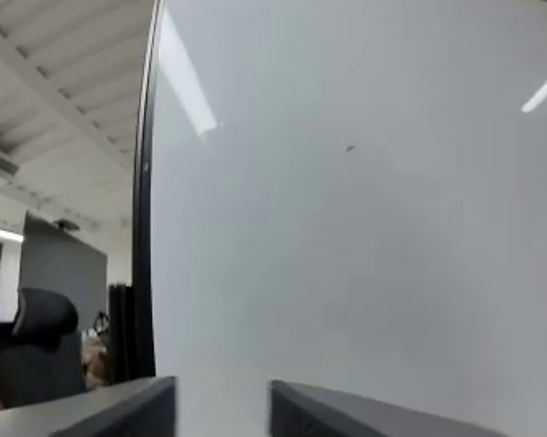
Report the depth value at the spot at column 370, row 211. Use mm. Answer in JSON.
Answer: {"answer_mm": 211}
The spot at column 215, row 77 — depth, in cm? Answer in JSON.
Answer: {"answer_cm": 27.1}
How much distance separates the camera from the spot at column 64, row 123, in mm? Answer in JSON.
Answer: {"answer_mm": 2244}
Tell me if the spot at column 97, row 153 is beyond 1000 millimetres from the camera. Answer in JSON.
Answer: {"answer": true}
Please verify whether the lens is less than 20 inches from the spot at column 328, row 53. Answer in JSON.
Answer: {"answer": true}
